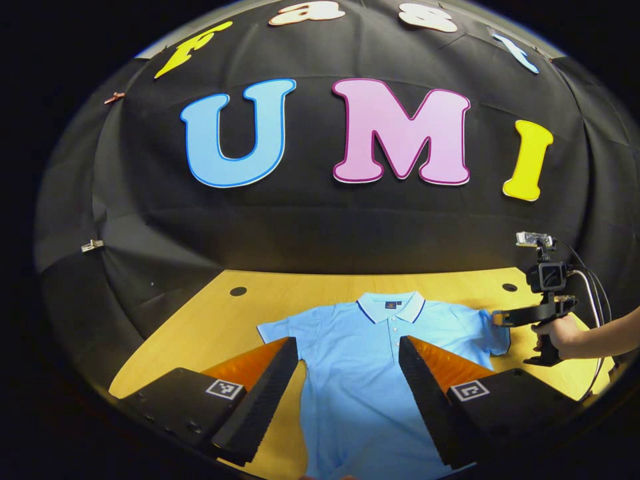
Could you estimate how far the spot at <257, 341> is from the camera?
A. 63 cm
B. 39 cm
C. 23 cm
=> B
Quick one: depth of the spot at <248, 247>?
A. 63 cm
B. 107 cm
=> A
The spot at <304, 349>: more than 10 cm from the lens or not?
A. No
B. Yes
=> B
